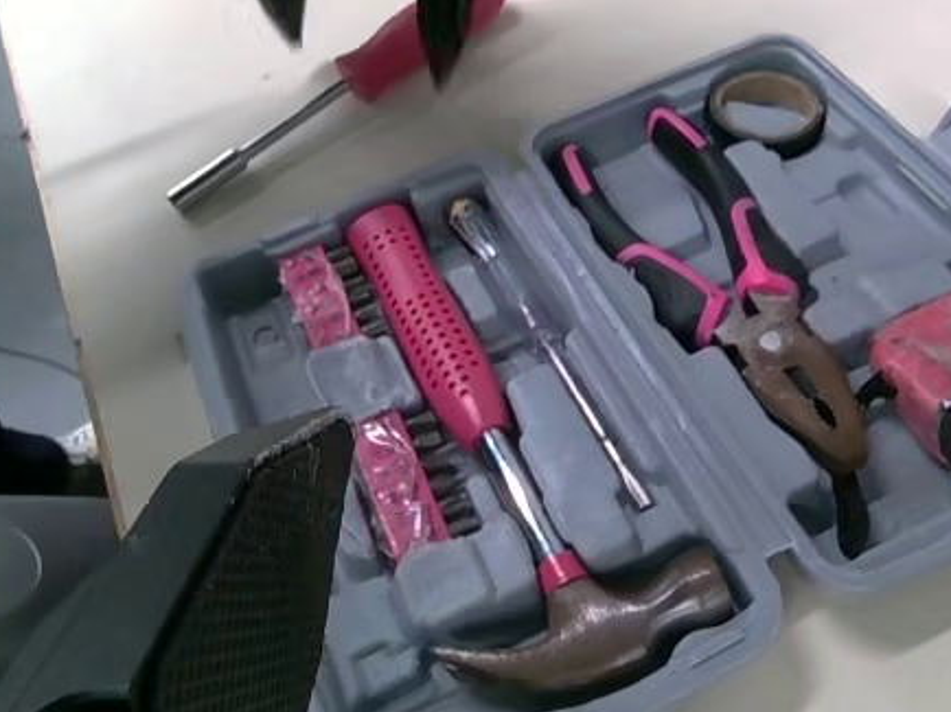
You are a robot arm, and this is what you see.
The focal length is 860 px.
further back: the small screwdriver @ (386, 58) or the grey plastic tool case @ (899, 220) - the small screwdriver
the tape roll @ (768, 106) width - 4 centimetres
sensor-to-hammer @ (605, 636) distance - 21 centimetres
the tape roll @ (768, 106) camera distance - 32 centimetres
